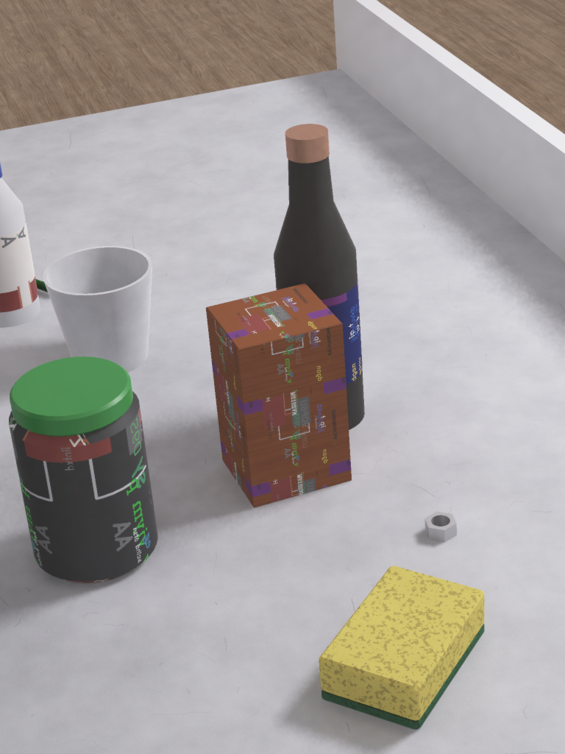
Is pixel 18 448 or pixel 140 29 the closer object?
pixel 18 448

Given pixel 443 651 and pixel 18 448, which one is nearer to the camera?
pixel 443 651

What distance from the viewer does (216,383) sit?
109.7cm

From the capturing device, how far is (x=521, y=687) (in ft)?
2.976

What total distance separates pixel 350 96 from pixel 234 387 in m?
0.802

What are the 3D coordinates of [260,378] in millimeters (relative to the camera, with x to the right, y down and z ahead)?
(-15, 1, 1035)

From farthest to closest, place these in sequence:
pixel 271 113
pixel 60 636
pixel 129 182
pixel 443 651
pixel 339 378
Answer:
pixel 271 113, pixel 129 182, pixel 339 378, pixel 60 636, pixel 443 651

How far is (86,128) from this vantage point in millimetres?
1748

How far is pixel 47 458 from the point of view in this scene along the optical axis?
968 mm

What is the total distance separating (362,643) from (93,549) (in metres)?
0.202

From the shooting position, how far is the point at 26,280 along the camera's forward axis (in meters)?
1.336

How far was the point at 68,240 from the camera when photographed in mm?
1492

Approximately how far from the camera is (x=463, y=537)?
3.403 feet

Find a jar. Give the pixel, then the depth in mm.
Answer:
(83, 469), 971 mm

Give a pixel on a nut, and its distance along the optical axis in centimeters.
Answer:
(441, 526), 103.2 centimeters

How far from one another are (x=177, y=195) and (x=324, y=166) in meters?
0.516

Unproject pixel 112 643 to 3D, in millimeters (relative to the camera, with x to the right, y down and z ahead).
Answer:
(-107, 167, 969)

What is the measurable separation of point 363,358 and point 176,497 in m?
0.232

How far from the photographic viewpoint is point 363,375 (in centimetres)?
123.1
